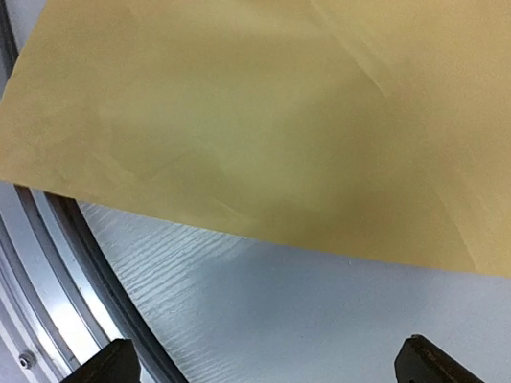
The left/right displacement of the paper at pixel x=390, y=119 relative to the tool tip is sixty-nine millimetres to the right.
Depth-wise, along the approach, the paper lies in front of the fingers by one hundred seventeen millimetres.
